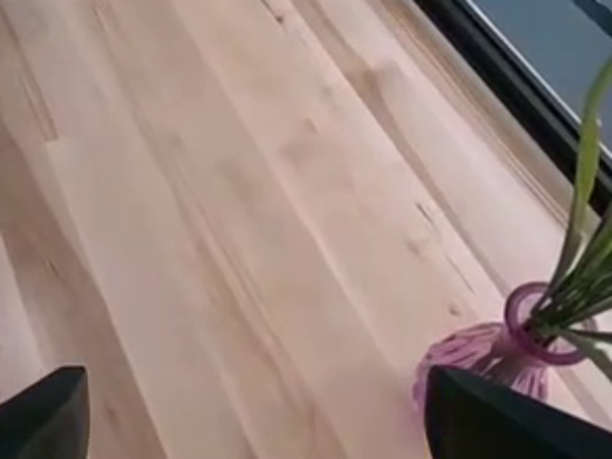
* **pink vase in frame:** Yes
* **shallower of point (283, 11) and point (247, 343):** Point (247, 343)
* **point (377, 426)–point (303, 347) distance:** 2.3 inches
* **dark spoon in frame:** No
